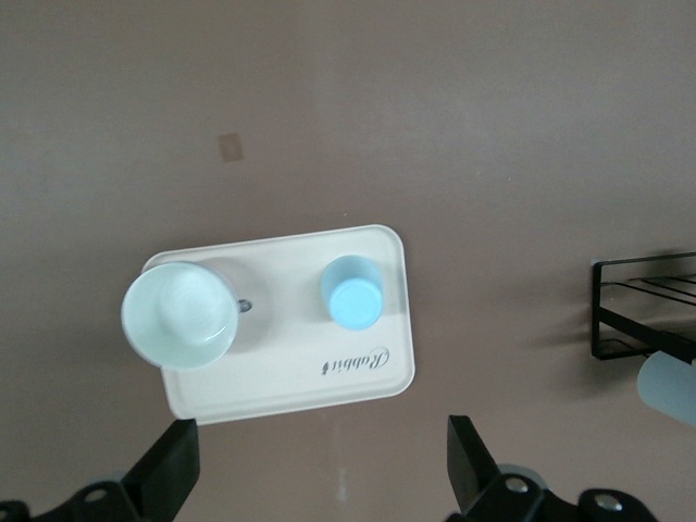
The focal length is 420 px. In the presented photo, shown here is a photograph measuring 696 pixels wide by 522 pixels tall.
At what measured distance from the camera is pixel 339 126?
0.480 meters

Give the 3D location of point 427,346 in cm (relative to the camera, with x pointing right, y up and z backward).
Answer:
(9.8, -10.4, -54.2)

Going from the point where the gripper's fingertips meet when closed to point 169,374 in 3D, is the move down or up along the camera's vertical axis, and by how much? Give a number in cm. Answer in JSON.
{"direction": "down", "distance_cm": 7.2}

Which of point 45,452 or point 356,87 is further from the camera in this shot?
point 45,452

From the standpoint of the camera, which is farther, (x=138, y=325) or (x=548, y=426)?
(x=548, y=426)

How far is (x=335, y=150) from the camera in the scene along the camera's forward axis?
1.591 feet

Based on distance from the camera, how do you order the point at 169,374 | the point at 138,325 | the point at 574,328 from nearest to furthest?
the point at 138,325, the point at 169,374, the point at 574,328

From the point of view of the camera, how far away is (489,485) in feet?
0.351

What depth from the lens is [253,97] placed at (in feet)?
1.531

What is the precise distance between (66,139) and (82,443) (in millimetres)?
371

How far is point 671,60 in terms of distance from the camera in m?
0.497

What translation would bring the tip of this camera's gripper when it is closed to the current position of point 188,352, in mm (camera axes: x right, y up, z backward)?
(-175, -37, -314)

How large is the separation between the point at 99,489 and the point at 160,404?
0.474 m

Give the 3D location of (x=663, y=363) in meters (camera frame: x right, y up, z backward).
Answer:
(0.341, -0.107, -0.455)

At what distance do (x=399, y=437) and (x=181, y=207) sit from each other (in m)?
0.404

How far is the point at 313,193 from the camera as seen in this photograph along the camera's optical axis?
49.3 centimetres

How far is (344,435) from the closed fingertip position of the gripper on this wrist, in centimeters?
42.4

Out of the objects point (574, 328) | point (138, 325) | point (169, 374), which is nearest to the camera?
point (138, 325)

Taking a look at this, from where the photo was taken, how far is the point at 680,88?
1.654ft

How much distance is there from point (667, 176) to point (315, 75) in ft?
1.480

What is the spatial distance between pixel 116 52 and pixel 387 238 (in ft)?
1.177

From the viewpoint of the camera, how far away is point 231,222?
19.34 inches

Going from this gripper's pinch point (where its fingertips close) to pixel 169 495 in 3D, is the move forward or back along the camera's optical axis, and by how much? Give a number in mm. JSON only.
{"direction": "back", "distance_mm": 39}

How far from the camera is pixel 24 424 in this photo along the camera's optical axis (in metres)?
0.518

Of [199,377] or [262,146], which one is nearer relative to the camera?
[262,146]

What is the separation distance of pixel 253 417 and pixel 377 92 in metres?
0.426

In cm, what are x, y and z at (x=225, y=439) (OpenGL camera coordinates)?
(-16.3, -22.6, -54.4)
